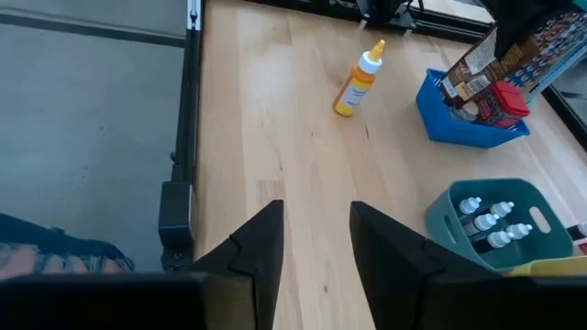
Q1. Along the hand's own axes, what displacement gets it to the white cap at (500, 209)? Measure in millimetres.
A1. 254 millimetres right, 131 millimetres down and 236 millimetres forward.

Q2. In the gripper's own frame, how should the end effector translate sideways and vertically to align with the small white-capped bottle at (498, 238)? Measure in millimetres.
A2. 234 millimetres right and 151 millimetres down.

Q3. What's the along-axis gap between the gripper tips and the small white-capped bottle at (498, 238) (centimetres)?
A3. 20.1 centimetres.

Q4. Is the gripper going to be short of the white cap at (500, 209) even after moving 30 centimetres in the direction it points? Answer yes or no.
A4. No.

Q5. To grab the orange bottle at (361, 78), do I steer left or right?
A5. Right.

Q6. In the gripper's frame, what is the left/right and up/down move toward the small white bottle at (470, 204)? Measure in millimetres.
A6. 208 millimetres right and 120 millimetres down.

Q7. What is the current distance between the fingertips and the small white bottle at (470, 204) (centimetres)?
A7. 33.1 centimetres.

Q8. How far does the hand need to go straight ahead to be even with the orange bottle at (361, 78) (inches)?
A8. 12.1 inches.

